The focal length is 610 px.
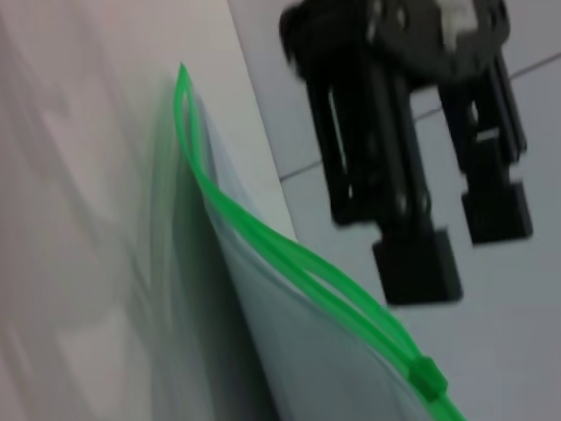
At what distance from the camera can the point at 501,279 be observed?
46.8 centimetres

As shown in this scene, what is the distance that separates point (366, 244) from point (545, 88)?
18.9cm

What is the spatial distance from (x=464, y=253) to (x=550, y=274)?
2.52 inches

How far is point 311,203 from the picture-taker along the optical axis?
0.560m

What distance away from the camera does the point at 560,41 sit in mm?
464

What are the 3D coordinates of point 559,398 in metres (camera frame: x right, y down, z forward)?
(0.201, 0.135, 0.438)

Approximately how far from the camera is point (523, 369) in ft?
1.475

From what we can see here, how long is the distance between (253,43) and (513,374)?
1.215 feet

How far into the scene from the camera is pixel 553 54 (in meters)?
0.467

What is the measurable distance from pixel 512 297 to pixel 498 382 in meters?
0.065

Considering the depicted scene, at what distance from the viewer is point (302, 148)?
568 millimetres

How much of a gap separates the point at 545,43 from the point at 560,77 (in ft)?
0.095

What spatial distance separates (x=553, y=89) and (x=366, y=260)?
7.96 inches

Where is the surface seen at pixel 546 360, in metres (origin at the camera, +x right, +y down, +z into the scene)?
(0.193, 0.109, 0.443)

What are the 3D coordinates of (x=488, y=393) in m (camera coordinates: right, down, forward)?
(0.158, 0.140, 0.463)

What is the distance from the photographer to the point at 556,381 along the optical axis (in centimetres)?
43.9

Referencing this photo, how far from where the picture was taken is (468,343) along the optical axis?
469 mm

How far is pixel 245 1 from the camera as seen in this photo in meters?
0.597
